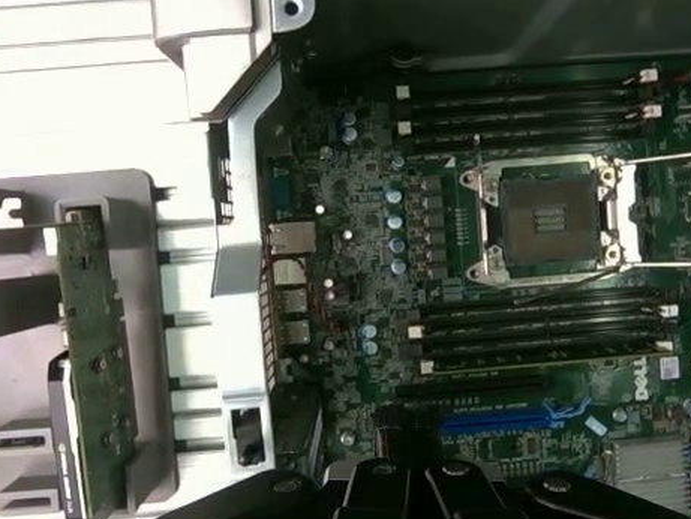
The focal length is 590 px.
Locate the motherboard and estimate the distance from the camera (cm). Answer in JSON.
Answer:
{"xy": [375, 255], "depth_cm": 34.8}

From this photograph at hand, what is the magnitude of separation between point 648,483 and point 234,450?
26.7 centimetres

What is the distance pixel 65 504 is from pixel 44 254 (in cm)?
15.0

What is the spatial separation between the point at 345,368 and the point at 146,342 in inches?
4.92

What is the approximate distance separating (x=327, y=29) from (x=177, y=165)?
0.154 metres

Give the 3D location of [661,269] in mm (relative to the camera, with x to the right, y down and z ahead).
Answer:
(189, 6, 343)

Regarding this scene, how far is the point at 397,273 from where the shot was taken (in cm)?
34.8

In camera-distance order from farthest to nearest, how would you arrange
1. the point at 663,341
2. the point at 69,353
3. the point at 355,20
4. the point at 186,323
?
the point at 186,323
the point at 663,341
the point at 69,353
the point at 355,20

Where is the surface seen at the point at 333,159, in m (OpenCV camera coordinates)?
(-0.007, -0.059, 0.347)

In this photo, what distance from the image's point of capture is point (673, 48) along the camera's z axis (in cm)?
32.5

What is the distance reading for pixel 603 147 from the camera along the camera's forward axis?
0.340m

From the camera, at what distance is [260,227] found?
218mm

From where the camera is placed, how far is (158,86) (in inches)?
14.47

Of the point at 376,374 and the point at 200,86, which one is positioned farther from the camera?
the point at 376,374

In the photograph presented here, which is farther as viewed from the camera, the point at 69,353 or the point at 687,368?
the point at 687,368

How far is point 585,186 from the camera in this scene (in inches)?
13.40

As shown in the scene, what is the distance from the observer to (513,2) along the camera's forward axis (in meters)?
0.232

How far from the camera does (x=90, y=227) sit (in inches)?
12.52
